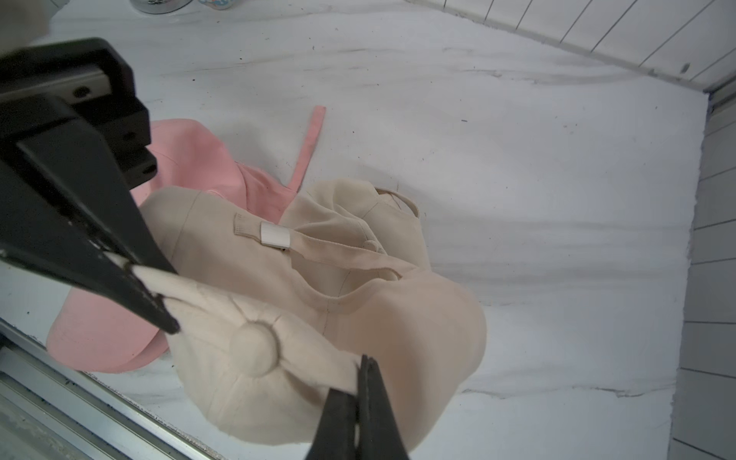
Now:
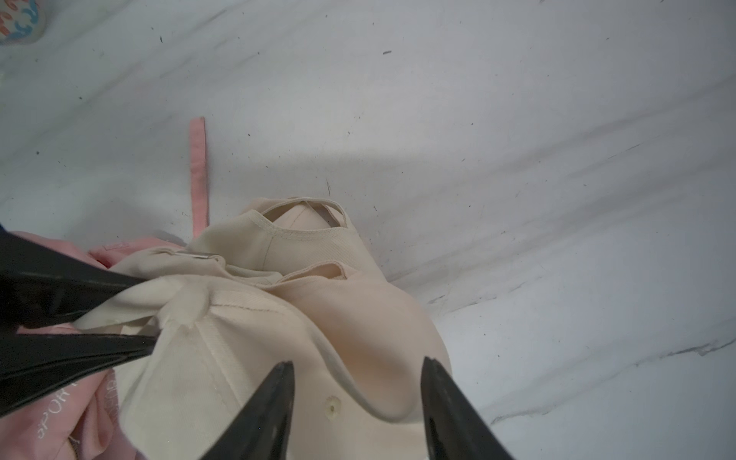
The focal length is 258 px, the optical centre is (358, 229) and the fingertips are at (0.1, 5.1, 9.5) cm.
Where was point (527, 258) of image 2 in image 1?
[518, 287]
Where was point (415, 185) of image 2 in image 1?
[457, 210]
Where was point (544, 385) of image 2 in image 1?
[506, 378]
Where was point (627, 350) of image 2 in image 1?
[568, 374]
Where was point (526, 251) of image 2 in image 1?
[519, 283]
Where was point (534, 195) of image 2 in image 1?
[534, 249]
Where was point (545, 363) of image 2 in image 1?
[511, 363]
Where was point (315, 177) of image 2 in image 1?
[390, 177]
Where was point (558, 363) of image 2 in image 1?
[520, 367]
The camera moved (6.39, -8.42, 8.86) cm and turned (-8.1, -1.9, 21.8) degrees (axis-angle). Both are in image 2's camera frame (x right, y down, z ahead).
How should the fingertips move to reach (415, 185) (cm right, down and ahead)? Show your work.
In image 1: (457, 210)
Lens distortion: small
With the camera's turn undone = (457, 210) rotated by (8.1, 1.9, -21.8) degrees = (448, 134)
Parallax in y = 134 - 185 = -51 px
Pixels from centre = 134 - 229 = -95 px
Depth = (focal length · move down - pixels from centre · move ahead) / parallax = (258 · (-8.42) - (-95) · 8.86) / (-51) = (-2172.36 - (-841.7)) / (-51) = -1330.66 / (-51) = 26.1 cm
Right of the camera ≈ 5.8 cm
Down from the camera ≈ -4.2 cm
Offset = (right, down, depth) - fingertips = (5.8, -4.2, 26.1) - (0.1, 5.1, 9.5) = (5.7, -9.3, 16.6) cm
Between the fingers? no
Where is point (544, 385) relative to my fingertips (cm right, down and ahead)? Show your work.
In image 1: (506, 378)
Lens distortion: small
With the camera's turn undone = (506, 378) rotated by (8.1, 1.9, -21.8) degrees = (546, 273)
Parallax in y = 273 - 385 = -112 px
Pixels from centre = 273 - 229 = 44 px
Depth = (focal length · move down - pixels from centre · move ahead) / parallax = (258 · (-8.42) - 44 · 8.86) / (-112) = (-2172.36 - 389.84) / (-112) = -2562.2 / (-112) = 22.9 cm
Right of the camera ≈ 16.6 cm
Down from the camera ≈ 12.9 cm
Offset = (right, down, depth) - fingertips = (16.6, 12.9, 22.9) - (0.1, 5.1, 9.5) = (16.5, 7.8, 13.4) cm
Between the fingers? no
